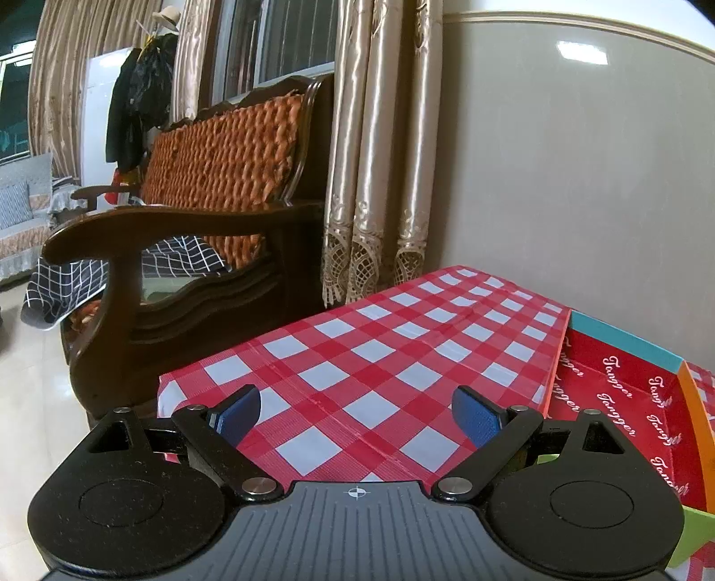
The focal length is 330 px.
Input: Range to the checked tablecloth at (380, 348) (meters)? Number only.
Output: 0.327
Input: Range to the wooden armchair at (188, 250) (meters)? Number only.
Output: 0.856
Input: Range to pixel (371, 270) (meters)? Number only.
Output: 0.631
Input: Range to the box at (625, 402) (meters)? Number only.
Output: 0.255
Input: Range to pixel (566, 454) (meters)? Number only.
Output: 0.065
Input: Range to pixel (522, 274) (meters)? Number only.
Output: 0.572
